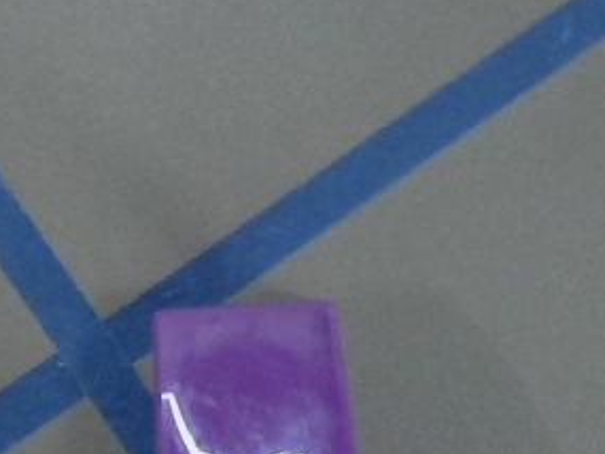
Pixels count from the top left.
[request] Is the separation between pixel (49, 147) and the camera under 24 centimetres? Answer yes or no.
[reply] yes
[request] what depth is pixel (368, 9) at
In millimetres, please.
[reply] 193 millimetres
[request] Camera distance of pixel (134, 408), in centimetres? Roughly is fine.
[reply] 18 centimetres
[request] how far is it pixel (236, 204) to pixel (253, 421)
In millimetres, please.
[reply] 48 millimetres
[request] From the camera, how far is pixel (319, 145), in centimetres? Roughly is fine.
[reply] 19 centimetres
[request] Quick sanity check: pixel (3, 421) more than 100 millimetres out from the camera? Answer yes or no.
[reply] yes
